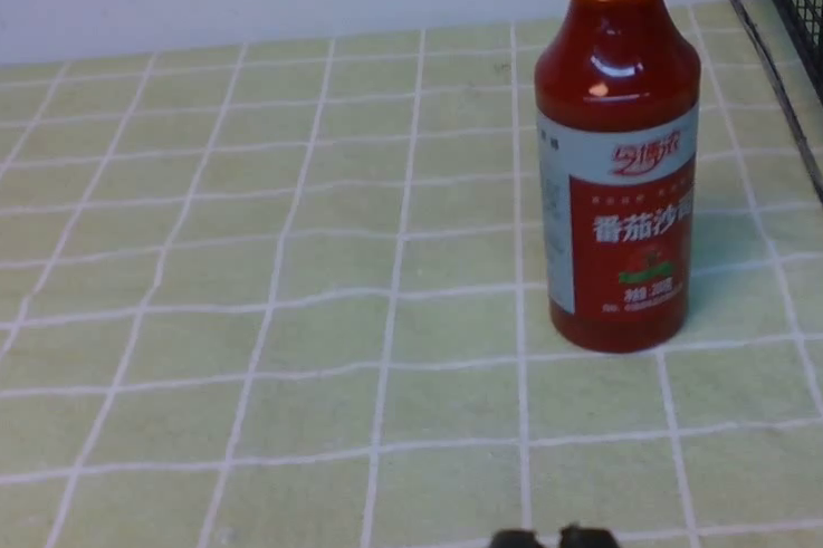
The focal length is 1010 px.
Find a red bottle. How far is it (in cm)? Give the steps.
Pixel: (615, 73)
Edge pixels: (539, 145), (696, 145)
Apparent size = 696 - 539 = 157 px
Physical size: about 4.9 cm
Depth = focal length * physical size / apparent size = 1010 * 4.9 / 157 = 31.5 cm
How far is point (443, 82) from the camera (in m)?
0.51
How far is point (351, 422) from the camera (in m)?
0.34
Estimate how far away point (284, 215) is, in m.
0.43
